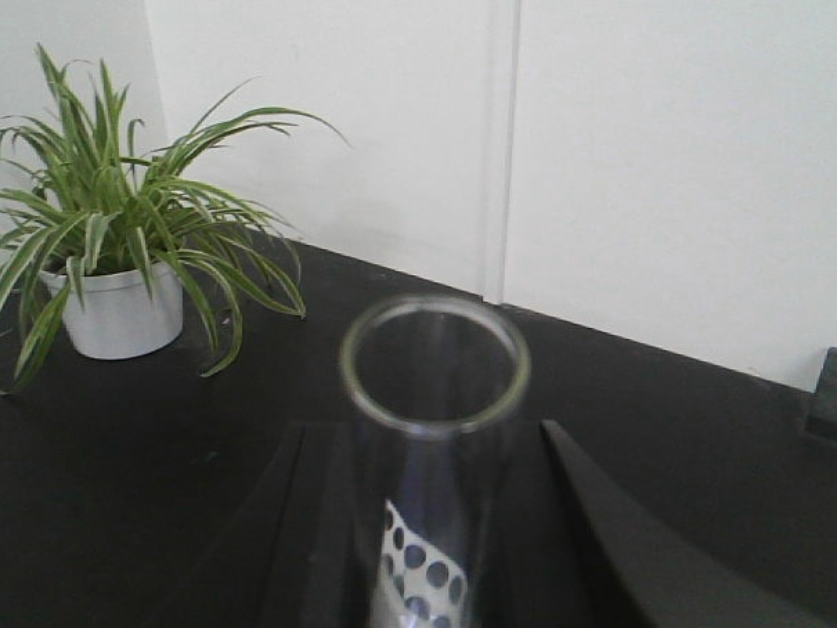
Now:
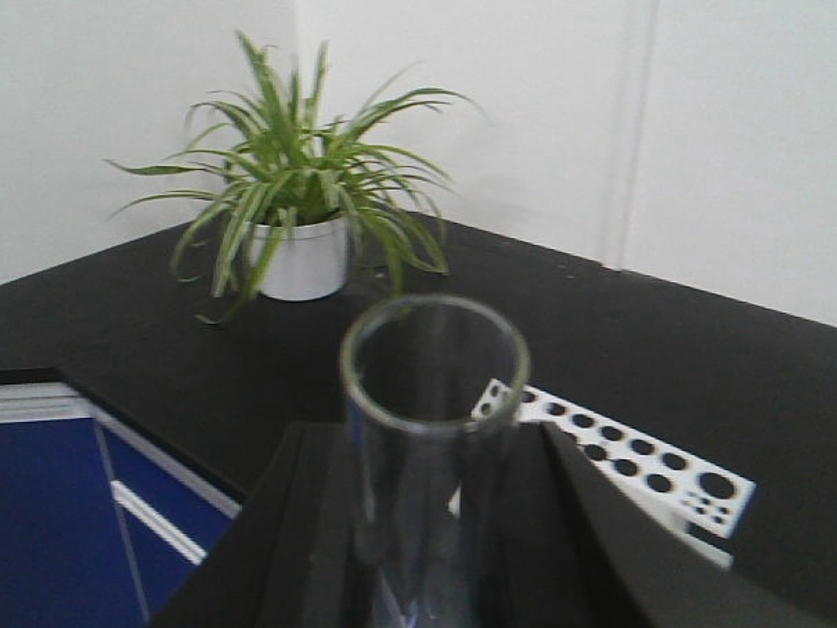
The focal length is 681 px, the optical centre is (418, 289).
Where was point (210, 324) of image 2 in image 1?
[3, 395]
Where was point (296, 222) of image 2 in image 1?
[105, 268]
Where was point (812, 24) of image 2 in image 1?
[679, 31]
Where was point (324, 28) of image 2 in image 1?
[174, 35]
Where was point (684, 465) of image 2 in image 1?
hidden
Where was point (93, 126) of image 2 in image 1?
out of view
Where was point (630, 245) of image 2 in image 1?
[509, 275]
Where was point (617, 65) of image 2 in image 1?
[480, 78]
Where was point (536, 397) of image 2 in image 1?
hidden
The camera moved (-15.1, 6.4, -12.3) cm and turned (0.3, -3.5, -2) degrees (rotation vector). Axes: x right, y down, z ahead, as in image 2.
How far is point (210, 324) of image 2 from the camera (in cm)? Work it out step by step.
In image 1: (3, 395)
Lens distortion: small
Without the rotation = (3, 395) rotated by (-0.3, 3.5, 2) degrees = (54, 382)
Disparity in x = 54 − 210 = -156 px
Pixels from centre = 54 − 418 = -364 px
Depth = (focal length × move right − pixels from centre × move ahead) ÷ disparity = (681 × (-15.1) − (-364) × (-12.3)) ÷ (-156) = (-10283.1 − 4477.2) ÷ (-156) = -14760.3 ÷ (-156) = 94.6 cm
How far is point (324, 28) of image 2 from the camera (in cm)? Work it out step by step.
In image 1: (174, 35)
Lens distortion: small
Without the rotation = (174, 35) rotated by (-0.3, 3.5, 2) degrees = (229, 36)
Disparity in x = 229 − 324 = -95 px
Pixels from centre = 229 − 418 = -189 px
Depth = (focal length × move right − pixels from centre × move ahead) ÷ disparity = (681 × (-15.1) − (-189) × (-12.3)) ÷ (-95) = (-10283.1 − 2324.7) ÷ (-95) = -12607.8 ÷ (-95) = 132.7 cm
